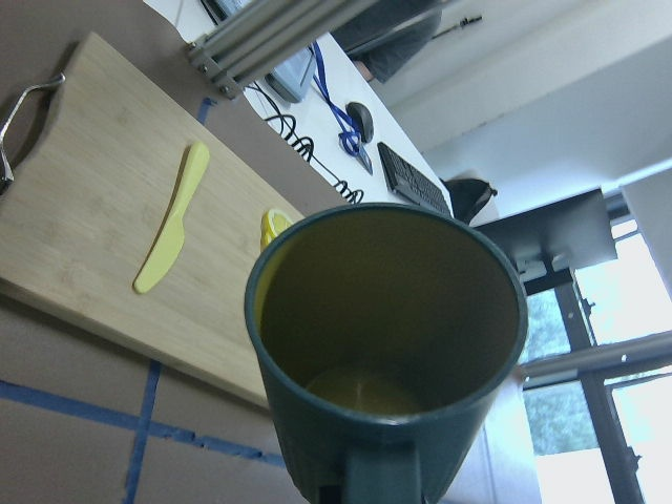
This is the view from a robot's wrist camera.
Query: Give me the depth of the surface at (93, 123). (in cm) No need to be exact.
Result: 38
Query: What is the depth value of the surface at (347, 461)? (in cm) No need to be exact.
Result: 12
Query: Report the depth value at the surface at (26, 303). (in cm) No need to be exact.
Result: 31
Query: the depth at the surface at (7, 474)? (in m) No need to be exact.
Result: 0.29
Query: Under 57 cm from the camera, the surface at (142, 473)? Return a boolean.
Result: True
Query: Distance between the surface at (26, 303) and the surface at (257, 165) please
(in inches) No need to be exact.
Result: 14
